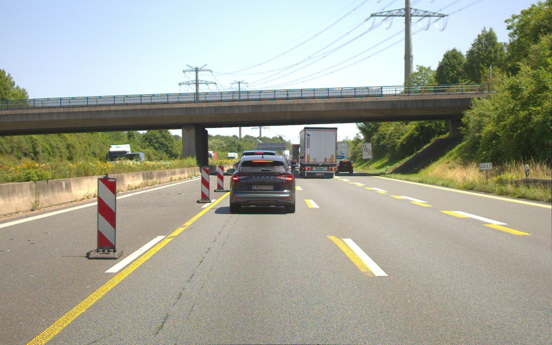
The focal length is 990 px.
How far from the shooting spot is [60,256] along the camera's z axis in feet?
48.6

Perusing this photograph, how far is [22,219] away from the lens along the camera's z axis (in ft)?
76.0

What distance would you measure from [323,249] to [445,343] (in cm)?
843

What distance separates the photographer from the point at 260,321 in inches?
359

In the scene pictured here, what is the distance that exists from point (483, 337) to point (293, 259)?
653cm

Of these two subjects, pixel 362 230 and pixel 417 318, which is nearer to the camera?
pixel 417 318

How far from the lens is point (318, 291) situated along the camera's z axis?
11336 millimetres

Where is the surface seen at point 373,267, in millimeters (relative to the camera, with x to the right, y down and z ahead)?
(1386, 1367, 13748)

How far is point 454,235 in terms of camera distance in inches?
773

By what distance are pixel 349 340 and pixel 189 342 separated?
4.41 feet

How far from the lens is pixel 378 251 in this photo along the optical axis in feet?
53.2

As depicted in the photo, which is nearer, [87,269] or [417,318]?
[417,318]

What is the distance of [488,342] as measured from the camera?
823cm

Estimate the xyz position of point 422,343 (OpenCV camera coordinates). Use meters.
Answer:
(1.22, 1.42, 8.08)

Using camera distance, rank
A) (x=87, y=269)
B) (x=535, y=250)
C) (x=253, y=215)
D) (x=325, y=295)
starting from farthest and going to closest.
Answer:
(x=253, y=215) → (x=535, y=250) → (x=87, y=269) → (x=325, y=295)

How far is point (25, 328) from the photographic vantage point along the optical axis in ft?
28.6

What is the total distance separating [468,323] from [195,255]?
6.80m

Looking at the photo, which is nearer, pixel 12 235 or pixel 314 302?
pixel 314 302

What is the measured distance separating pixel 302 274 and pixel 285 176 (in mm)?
13495

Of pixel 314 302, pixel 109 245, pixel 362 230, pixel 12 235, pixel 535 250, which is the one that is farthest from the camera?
pixel 362 230

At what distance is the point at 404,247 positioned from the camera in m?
16.9

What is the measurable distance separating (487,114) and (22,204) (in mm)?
53865

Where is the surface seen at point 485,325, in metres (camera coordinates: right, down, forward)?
(1.94, 1.43, 9.04)
